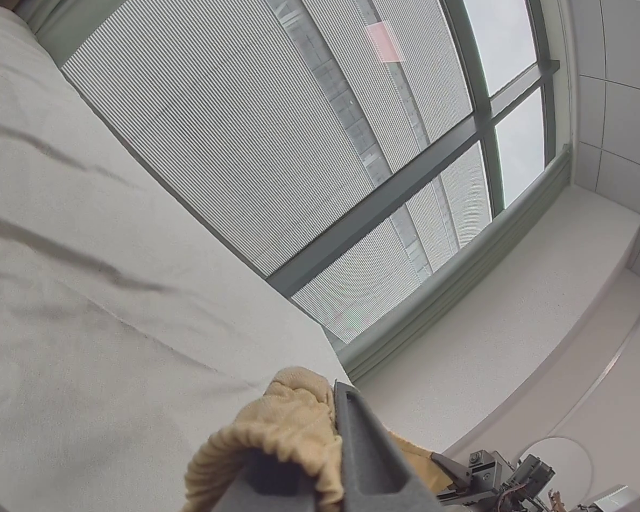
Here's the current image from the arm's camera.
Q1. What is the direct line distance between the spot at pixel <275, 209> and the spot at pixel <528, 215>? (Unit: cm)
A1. ~200.5 cm

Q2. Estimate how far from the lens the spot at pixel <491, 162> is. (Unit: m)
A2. ~1.680 m

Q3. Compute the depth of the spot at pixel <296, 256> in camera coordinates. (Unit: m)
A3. ~1.505 m

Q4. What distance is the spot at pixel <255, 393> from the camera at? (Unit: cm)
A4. ~54.4 cm

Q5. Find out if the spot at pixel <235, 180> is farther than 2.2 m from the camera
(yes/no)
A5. no

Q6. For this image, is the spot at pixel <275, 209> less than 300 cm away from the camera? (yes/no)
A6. yes

